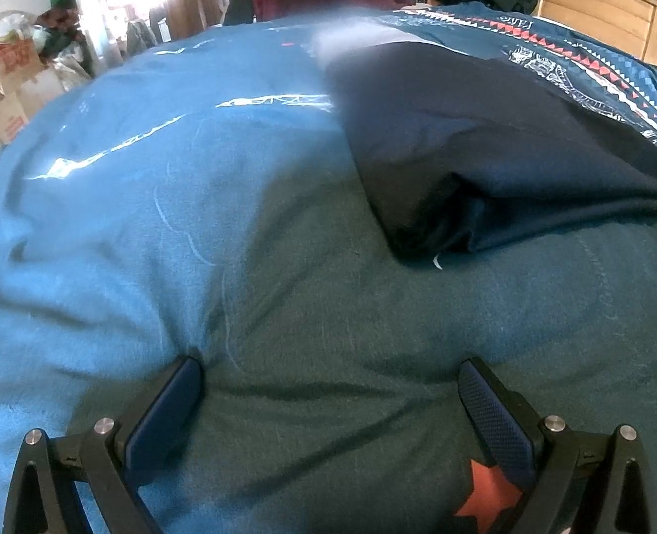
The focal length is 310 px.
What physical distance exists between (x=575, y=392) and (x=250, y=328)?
126mm

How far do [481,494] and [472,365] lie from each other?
0.044m

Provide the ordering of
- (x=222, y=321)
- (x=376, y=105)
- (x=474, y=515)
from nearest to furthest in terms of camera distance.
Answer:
1. (x=474, y=515)
2. (x=222, y=321)
3. (x=376, y=105)

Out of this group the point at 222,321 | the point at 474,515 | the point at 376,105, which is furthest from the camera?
the point at 376,105

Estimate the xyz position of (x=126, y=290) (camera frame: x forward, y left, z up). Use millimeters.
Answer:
(106, 84, -9)

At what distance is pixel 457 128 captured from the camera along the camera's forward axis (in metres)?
0.128

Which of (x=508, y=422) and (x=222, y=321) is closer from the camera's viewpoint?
(x=508, y=422)

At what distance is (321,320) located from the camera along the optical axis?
0.106 metres

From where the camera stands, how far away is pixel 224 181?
0.152 meters

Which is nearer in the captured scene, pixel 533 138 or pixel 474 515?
pixel 474 515

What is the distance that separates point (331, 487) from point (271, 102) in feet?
0.835

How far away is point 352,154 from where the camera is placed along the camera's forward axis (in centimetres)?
15.7

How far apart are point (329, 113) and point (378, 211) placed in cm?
11.8

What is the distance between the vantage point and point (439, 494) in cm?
7.1

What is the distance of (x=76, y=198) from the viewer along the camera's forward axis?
160mm

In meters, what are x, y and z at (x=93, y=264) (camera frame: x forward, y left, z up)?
(0.115, 0.113, 0.002)

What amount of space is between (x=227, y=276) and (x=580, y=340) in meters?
0.147

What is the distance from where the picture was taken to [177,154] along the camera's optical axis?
177mm

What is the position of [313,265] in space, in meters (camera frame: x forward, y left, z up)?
(0.118, 0.006, 0.001)

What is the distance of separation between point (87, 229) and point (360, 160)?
0.158 meters

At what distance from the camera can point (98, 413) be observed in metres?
0.080

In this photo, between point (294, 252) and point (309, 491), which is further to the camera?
point (294, 252)

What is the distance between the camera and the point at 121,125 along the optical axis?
0.800 feet
